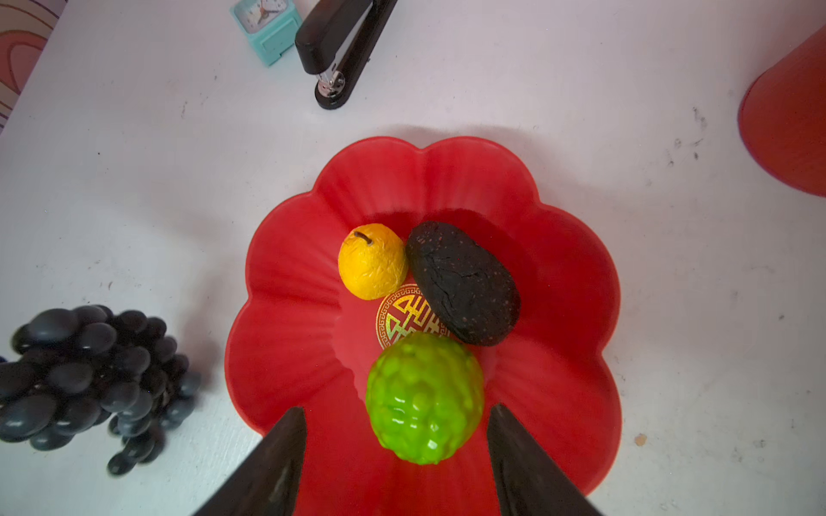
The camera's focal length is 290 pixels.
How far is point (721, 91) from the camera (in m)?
0.221
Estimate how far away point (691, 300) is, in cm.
19.7
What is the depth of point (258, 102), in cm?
31.6
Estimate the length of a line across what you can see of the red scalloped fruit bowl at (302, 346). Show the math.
Real size: about 24.5 cm
Edges: (232, 327), (614, 325)
Apparent size = sqrt((614 - 232)^2 + (327 - 325)^2) = 382 px
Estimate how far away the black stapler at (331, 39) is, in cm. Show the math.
Real size: about 7.1 cm
Edges: (301, 25), (368, 58)
Apparent size = sqrt((368 - 301)^2 + (58 - 25)^2) = 75 px
Distance = focal length * real size / apparent size = 290 * 7.1 / 75 = 27.5 cm
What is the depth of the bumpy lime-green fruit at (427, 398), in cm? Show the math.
Real size: about 6.7 cm
Edges: (367, 385), (481, 411)
Apparent size = sqrt((481 - 367)^2 + (411 - 385)^2) = 117 px
Distance = focal length * real size / apparent size = 290 * 6.7 / 117 = 16.6 cm
